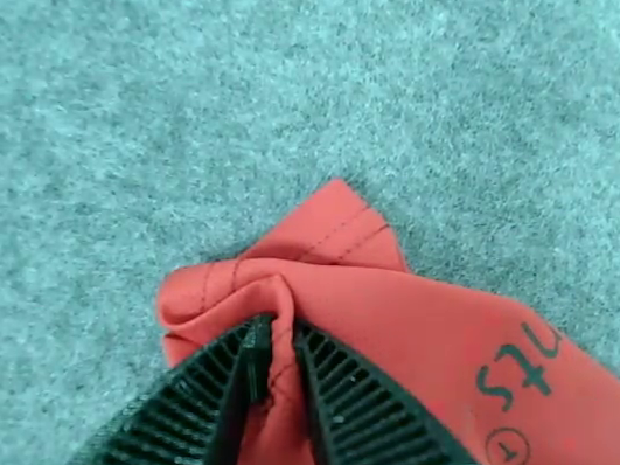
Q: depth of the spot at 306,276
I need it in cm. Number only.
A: 13.0
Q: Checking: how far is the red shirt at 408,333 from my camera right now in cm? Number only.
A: 13.6
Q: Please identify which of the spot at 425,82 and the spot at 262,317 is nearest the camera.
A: spot at 262,317
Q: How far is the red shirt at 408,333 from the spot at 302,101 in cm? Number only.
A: 6.7
